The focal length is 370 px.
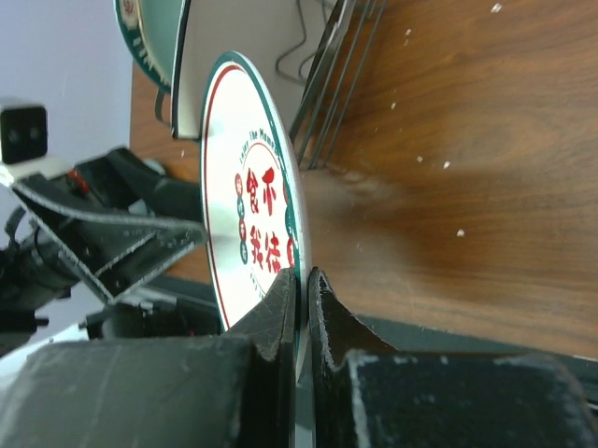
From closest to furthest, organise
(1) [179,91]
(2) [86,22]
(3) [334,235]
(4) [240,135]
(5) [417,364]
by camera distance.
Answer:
(5) [417,364], (4) [240,135], (1) [179,91], (3) [334,235], (2) [86,22]

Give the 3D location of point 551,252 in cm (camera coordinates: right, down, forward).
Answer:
(19.2, 1.8, 28.4)

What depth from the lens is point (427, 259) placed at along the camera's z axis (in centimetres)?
35.0

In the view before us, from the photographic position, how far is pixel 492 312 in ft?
1.023

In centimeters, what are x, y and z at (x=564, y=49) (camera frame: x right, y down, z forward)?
(19.9, -14.0, 28.0)

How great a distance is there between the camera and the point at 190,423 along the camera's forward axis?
3.0cm

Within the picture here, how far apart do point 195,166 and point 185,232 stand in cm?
39.6

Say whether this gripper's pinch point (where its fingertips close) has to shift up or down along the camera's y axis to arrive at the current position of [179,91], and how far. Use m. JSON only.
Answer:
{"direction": "up", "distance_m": 0.111}

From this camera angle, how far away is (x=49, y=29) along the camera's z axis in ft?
2.305

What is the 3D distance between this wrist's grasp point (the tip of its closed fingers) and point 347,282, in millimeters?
269

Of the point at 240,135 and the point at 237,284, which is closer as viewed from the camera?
the point at 240,135

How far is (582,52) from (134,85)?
0.789 m

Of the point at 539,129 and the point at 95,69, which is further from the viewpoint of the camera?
the point at 95,69

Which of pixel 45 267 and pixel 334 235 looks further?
pixel 334 235

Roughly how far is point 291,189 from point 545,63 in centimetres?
27.3

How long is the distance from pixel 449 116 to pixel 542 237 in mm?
133

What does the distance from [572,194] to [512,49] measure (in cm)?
13.0

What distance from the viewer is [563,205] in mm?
279

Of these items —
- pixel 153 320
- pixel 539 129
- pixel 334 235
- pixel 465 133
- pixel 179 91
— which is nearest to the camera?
pixel 179 91

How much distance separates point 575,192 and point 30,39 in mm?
890

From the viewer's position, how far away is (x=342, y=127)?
41.8 cm

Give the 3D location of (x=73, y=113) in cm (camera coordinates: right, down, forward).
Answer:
(-47.0, -23.5, 73.3)

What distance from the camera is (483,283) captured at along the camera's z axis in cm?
31.7

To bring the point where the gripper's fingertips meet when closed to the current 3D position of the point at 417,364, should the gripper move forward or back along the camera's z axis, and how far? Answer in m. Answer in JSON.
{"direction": "back", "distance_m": 0.117}

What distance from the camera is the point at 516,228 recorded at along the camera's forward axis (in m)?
0.301

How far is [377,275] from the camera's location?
38.6cm

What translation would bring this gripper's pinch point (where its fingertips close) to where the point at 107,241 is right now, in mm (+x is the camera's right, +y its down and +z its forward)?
(-134, -10, 100)
